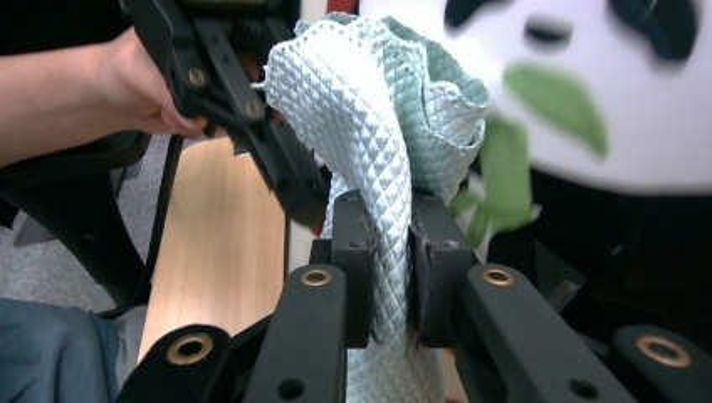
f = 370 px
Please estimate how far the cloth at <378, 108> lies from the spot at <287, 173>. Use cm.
around 6.2 centimeters
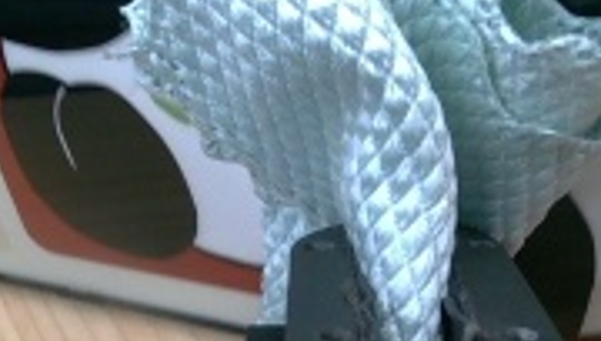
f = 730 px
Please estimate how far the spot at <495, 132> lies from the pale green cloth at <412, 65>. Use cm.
around 1.3 centimeters
